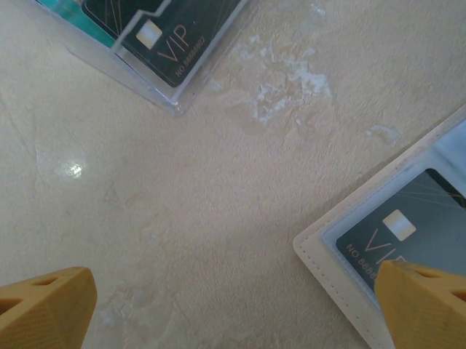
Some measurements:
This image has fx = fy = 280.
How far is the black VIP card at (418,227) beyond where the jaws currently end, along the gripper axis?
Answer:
Still 2.9 centimeters.
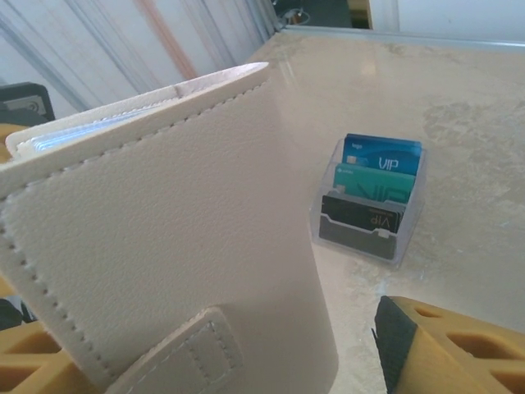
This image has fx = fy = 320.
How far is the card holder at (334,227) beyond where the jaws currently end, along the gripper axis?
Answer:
Still 24.5 centimeters.
